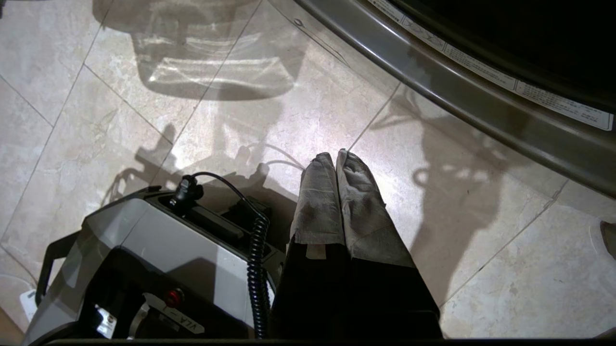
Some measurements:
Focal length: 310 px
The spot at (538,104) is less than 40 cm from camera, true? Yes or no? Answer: Yes
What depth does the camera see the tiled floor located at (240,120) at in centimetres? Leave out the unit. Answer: 70.2
